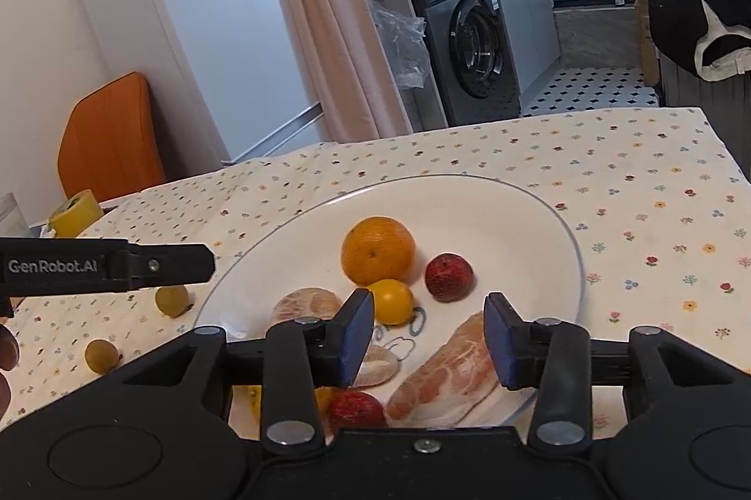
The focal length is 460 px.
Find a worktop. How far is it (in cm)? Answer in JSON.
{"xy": [660, 228], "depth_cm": 24.5}
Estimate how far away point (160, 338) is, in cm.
27.7
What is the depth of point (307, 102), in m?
1.193
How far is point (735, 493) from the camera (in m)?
0.037
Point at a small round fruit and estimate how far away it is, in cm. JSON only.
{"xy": [391, 300], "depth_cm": 22.8}
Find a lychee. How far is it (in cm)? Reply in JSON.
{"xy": [448, 277], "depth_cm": 23.1}
